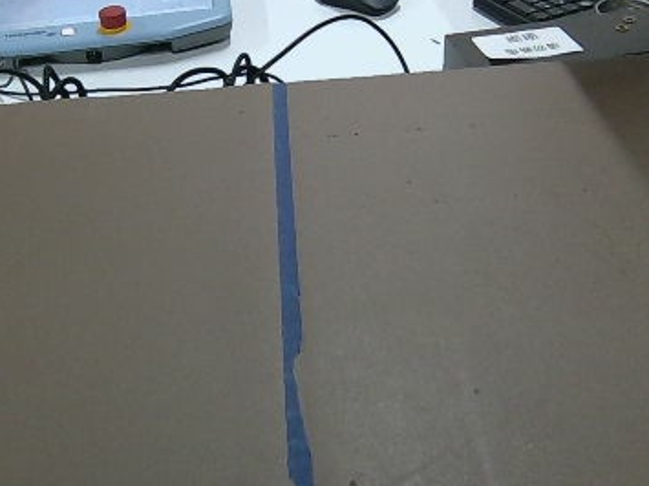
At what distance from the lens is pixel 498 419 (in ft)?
1.239

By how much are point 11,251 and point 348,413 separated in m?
0.222

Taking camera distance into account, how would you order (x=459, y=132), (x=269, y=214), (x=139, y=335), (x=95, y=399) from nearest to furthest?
1. (x=95, y=399)
2. (x=139, y=335)
3. (x=269, y=214)
4. (x=459, y=132)

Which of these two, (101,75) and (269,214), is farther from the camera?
(101,75)

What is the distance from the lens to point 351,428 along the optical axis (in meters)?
0.374

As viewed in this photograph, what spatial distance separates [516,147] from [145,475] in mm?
311

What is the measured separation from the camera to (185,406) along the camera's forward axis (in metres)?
0.385

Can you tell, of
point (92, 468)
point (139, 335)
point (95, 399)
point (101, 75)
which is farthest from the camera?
point (101, 75)

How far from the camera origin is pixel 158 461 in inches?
14.29

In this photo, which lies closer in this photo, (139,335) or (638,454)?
(638,454)

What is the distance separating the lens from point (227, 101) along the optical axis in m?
0.596

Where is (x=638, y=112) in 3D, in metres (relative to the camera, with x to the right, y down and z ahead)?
(0.205, -0.086, 0.567)

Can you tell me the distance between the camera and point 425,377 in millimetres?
397

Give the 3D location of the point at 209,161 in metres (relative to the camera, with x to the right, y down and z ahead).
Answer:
(-0.074, -0.052, 0.538)

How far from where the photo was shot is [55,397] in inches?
15.37

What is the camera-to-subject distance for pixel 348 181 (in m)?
0.517

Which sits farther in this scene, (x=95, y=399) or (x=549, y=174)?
(x=549, y=174)

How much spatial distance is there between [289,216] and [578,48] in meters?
0.349

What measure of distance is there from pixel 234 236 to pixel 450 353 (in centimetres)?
14.3

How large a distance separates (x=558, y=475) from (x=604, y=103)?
0.304 m

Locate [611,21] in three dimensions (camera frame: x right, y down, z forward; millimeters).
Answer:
(252, -196, 753)

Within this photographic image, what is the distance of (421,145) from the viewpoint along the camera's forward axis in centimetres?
54.5
